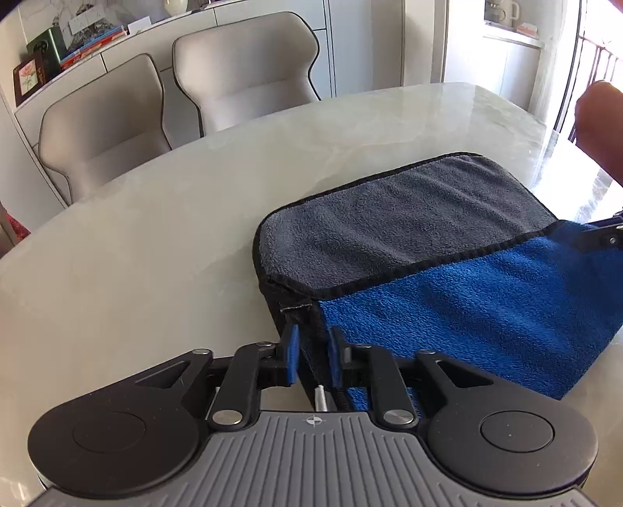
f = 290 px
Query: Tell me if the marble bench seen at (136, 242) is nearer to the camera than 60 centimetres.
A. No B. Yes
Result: B.
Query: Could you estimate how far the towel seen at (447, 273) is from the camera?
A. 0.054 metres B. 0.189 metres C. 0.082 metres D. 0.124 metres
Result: B.
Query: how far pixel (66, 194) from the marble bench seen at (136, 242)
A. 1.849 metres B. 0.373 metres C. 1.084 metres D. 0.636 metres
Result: C.
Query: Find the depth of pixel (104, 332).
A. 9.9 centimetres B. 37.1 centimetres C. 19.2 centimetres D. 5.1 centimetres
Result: C.
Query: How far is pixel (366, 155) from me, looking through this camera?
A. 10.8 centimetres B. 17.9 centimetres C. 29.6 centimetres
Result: C.
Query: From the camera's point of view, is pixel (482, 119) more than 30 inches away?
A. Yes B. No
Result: B.
